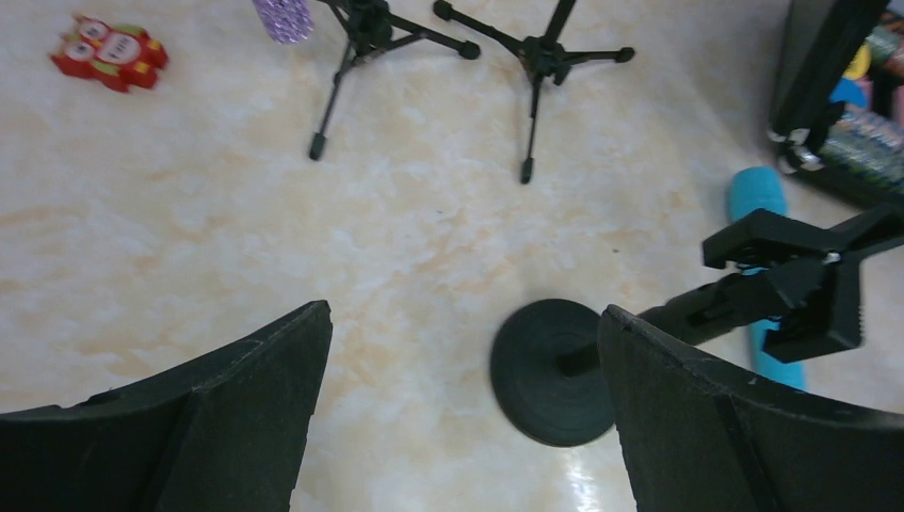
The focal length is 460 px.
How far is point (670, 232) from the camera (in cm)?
42.2
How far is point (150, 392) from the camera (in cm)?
7.8
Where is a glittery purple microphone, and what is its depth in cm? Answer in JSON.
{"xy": [280, 21], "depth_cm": 34.8}
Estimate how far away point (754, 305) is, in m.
0.155
